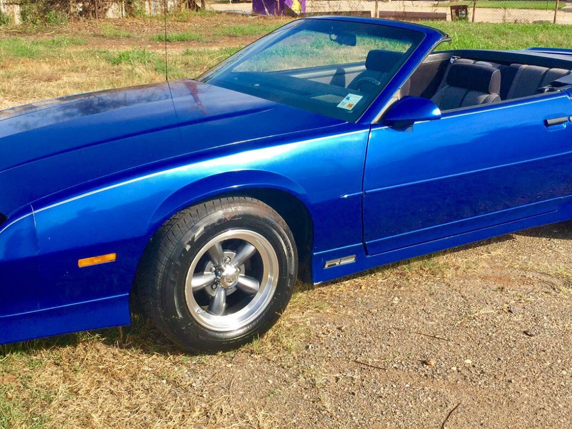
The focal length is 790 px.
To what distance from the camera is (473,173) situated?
4056 millimetres

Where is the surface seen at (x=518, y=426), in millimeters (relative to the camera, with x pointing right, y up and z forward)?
(868, -791, 3019)

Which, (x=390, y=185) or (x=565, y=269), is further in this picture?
(x=565, y=269)

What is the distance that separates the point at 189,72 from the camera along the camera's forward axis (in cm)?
1115

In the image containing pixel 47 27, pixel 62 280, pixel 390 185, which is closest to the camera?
pixel 62 280

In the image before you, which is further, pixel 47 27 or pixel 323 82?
pixel 47 27

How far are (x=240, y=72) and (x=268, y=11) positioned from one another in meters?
19.9

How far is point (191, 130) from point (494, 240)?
226 centimetres

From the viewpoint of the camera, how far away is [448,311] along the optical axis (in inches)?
156

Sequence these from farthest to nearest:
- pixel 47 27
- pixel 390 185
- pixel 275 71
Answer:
pixel 47 27 → pixel 275 71 → pixel 390 185

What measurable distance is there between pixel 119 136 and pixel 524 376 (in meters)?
2.04

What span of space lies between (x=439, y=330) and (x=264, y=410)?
108cm

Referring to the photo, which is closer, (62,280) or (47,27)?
(62,280)

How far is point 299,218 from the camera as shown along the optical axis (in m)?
3.67

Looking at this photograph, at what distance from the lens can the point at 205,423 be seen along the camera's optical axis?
2.98 metres

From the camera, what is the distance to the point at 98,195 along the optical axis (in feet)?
10.0

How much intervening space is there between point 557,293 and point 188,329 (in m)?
2.03

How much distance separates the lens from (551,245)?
4.86 metres

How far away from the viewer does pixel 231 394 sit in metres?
3.18

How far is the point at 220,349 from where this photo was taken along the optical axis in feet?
11.3

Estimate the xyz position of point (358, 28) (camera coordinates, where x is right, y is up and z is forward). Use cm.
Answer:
(41, 105, 443)

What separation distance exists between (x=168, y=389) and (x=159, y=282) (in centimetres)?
42

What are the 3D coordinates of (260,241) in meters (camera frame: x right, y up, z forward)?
(-0.11, -0.11, 3.42)
